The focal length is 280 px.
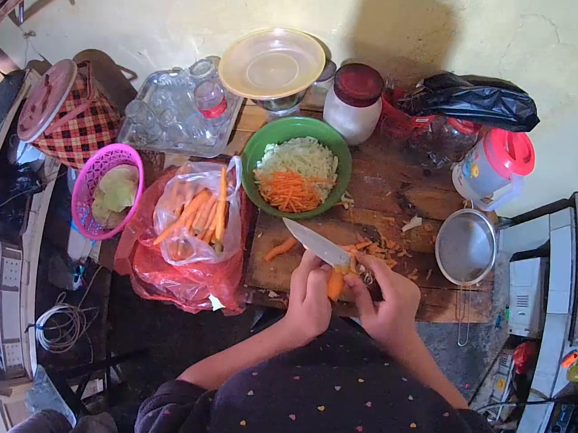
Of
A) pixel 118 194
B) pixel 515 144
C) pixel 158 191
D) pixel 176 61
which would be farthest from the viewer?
pixel 176 61

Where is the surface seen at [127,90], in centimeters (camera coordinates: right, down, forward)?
(-71.6, -53.8, 95.9)

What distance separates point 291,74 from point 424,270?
21.18 inches

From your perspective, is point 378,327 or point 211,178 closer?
point 378,327

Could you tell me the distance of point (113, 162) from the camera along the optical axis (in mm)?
679

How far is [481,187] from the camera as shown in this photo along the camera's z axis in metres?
0.51

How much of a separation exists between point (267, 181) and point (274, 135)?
110mm

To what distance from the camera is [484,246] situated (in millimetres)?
544

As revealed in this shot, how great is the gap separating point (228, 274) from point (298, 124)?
36.4 cm

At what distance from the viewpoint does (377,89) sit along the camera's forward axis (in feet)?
1.64

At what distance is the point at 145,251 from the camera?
2.011ft

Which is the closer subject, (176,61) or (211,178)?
(211,178)

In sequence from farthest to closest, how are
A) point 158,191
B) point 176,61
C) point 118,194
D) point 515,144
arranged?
point 176,61
point 158,191
point 118,194
point 515,144

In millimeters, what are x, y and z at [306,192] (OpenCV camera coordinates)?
(37, -53, 602)

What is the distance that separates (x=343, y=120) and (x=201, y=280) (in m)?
0.47

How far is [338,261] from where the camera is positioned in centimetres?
30.6

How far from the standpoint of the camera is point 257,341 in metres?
0.33

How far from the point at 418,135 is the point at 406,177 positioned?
0.13 meters

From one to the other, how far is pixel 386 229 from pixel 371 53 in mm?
430

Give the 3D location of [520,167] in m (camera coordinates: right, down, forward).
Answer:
(0.454, -0.102, 0.398)

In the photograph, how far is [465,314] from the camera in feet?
1.83

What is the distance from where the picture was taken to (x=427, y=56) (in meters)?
0.51
